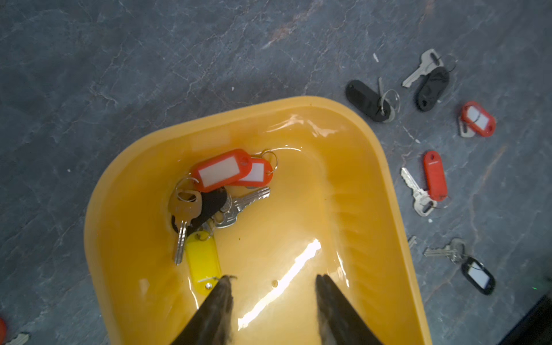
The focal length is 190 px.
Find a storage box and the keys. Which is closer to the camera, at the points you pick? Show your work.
Storage box: at (119, 254), depth ~ 10.3 cm
Keys: at (215, 197), depth ~ 15.5 cm
Comparison: 10.3 < 15.5
Closer: storage box
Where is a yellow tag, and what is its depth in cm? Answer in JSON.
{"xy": [202, 256], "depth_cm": 15.3}
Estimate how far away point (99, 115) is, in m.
0.149
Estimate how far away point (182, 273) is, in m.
0.151
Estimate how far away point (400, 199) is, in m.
0.196
